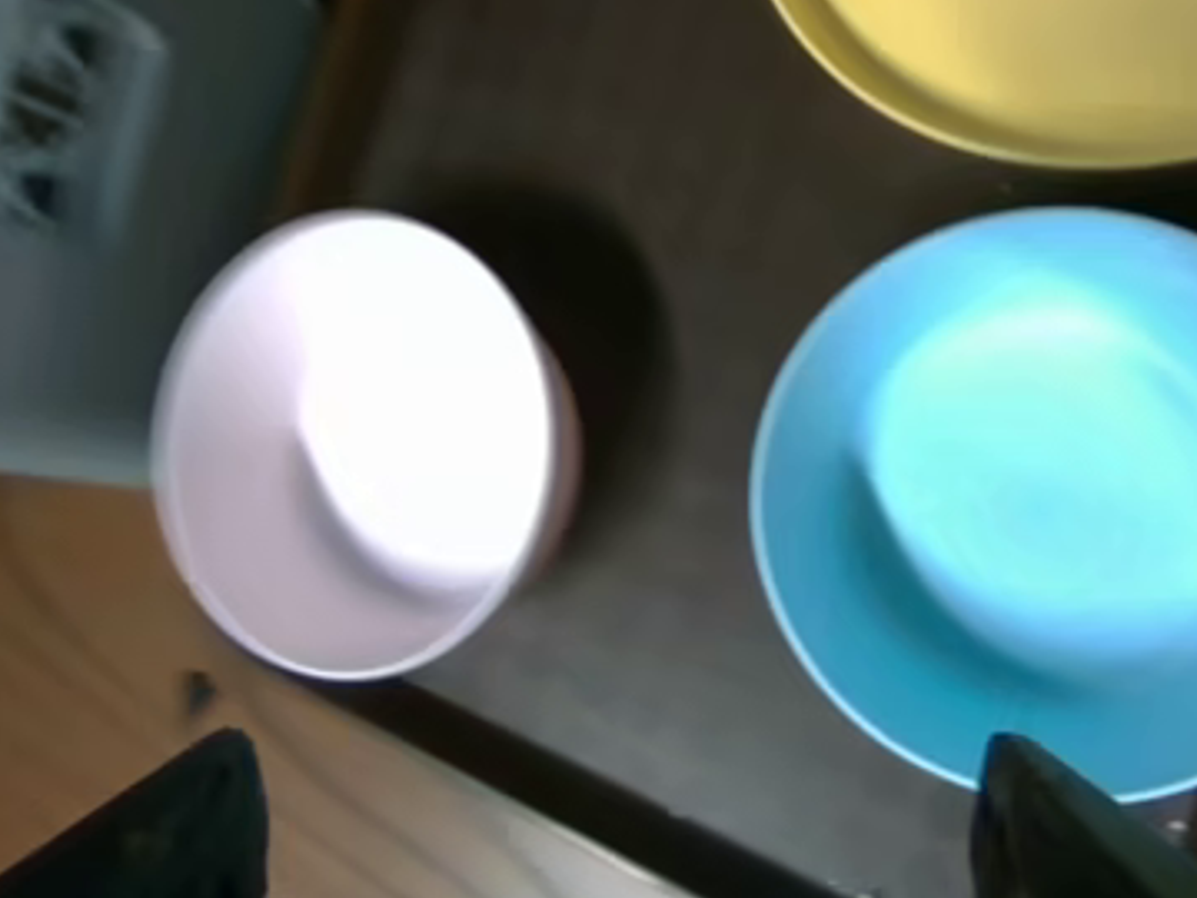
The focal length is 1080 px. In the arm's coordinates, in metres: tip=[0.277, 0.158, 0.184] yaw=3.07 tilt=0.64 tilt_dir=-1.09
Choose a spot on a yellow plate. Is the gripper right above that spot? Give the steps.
Yellow plate: pixel (1098, 1)
Going straight down, the gripper lands at: (867, 660)
Offset right in the image ~ 0.055 m
Offset up in the image ~ 0.156 m
Image right, in the arm's axes = (cos(yaw), sin(yaw)) = (cos(3.07), sin(3.07)) = (-0.997, 0.072)
Image up, in the arm's axes = (-sin(yaw), cos(yaw)) = (-0.072, -0.997)
Move = offset right * image right + offset up * image up = 0.055 * (-0.997, 0.072) + 0.156 * (-0.072, -0.997) = (-0.066, -0.152) m
New position = tip + move = (0.277, 0.158) + (-0.066, -0.152) = (0.211, 0.006) m
Distance to move = sqrt((-0.066)**2 + (-0.152)**2) = 0.166 m
Lined up (within 0.02 m)? 0.166 >= 0.02, so no
